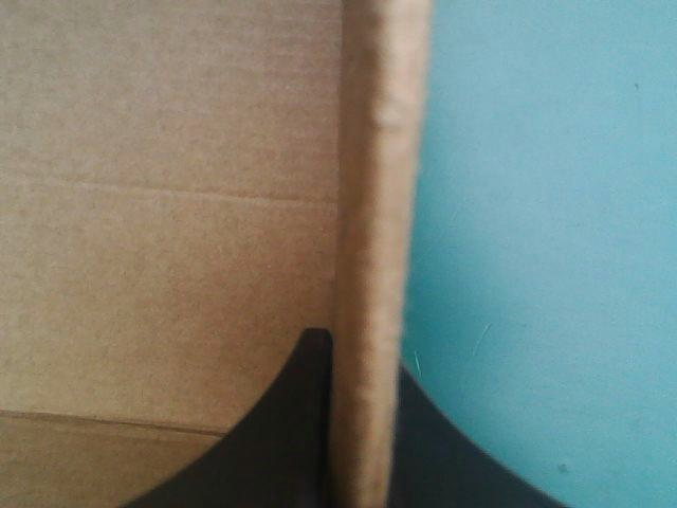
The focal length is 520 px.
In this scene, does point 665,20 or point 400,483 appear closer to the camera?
point 400,483

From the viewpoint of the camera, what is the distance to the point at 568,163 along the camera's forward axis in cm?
23.5

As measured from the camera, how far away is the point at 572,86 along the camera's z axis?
0.235 m

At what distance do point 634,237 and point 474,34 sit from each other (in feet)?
0.379

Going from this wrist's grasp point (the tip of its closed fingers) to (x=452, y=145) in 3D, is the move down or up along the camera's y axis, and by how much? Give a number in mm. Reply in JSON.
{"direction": "up", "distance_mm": 71}

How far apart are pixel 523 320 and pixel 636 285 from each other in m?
0.050

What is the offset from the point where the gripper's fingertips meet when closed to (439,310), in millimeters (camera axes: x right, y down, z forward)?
(46, 6, 122)

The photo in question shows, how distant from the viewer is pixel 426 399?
8.9 centimetres

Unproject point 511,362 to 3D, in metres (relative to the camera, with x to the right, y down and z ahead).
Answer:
(0.079, 0.061, 0.239)

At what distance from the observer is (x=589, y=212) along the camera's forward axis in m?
0.234

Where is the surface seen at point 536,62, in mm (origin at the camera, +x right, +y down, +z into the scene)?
(90, -75, 238)

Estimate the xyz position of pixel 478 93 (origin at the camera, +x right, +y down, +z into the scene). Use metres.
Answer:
(0.065, -0.063, 0.242)

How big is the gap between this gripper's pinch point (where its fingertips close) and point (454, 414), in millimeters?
142

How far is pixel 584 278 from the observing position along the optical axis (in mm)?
234

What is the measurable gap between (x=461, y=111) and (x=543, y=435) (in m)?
0.151

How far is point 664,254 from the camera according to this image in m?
0.229

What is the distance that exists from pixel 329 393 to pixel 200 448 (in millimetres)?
95

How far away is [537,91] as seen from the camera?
23.8 cm

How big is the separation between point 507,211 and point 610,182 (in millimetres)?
45

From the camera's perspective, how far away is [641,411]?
0.230 meters

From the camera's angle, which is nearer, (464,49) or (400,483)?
(400,483)

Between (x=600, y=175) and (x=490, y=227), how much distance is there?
52mm

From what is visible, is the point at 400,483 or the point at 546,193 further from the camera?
the point at 546,193

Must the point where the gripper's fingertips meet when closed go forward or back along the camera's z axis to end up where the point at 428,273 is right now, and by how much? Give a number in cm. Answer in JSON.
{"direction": "forward", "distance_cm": 12.3}

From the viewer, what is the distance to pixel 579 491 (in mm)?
234
